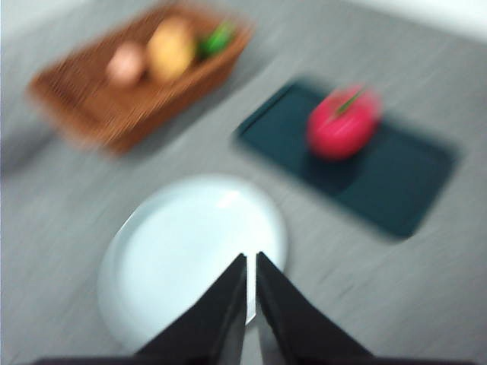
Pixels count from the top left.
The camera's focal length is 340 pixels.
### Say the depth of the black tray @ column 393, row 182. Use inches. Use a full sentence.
Measured from the camera, the black tray @ column 393, row 182 is 16.6 inches away.

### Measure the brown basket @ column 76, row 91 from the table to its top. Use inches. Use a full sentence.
In this pose, the height of the brown basket @ column 76, row 91 is 2.8 inches.

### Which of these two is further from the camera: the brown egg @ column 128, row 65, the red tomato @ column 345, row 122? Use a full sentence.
Given the brown egg @ column 128, row 65 and the red tomato @ column 345, row 122, the farther one from the lens is the brown egg.

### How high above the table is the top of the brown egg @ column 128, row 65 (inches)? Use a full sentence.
Measured up from the table, the highest point of the brown egg @ column 128, row 65 is at 2.3 inches.

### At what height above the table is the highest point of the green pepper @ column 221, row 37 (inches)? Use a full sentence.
The top of the green pepper @ column 221, row 37 is 3.2 inches above the table.

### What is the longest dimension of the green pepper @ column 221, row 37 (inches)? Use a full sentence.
Measured end to end, the green pepper @ column 221, row 37 is approximately 2.6 inches.

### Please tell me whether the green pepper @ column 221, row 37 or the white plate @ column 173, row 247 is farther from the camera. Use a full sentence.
Between the green pepper @ column 221, row 37 and the white plate @ column 173, row 247, the greater distance from the camera belongs to the green pepper.

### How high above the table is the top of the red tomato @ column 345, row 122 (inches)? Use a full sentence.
Measured up from the table, the highest point of the red tomato @ column 345, row 122 is at 2.9 inches.

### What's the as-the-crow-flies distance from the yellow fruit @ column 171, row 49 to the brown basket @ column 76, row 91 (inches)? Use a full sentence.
The yellow fruit @ column 171, row 49 and the brown basket @ column 76, row 91 are 6.6 inches apart.

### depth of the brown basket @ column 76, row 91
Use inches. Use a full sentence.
The depth of the brown basket @ column 76, row 91 is 21.1 inches.

